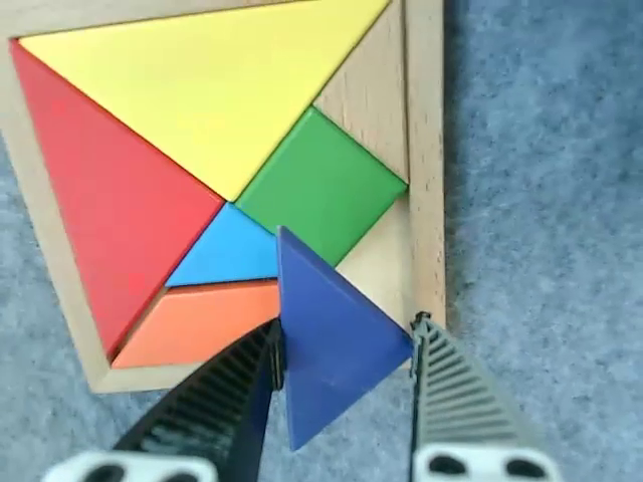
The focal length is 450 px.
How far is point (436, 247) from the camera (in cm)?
13.8
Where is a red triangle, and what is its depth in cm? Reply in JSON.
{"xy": [99, 211], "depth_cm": 13.4}
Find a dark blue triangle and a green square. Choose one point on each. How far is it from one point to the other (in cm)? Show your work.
Dark blue triangle: pixel (333, 350), depth: about 12.5 cm
Green square: pixel (323, 186), depth: about 12.8 cm
Offset across the image: about 4.6 cm
Depth offset = 12.8 - 12.5 = 0.3 cm
Straight-line distance = sqrt(offset across the image^2 + depth offset^2) = sqrt(4.6^2 + 0.3^2) = 4.6 cm
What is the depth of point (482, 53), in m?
0.122
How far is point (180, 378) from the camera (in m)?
0.159
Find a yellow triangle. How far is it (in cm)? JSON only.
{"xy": [211, 91], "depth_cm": 11.8}
